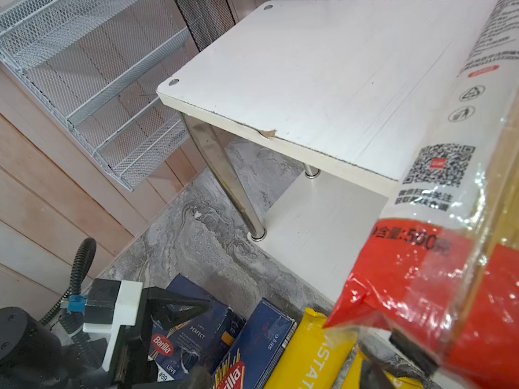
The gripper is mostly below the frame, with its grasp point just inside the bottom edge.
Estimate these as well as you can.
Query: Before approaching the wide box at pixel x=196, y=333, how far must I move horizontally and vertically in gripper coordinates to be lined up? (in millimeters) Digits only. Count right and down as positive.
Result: [-120, 269]
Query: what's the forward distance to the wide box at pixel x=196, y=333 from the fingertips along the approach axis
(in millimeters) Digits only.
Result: 264
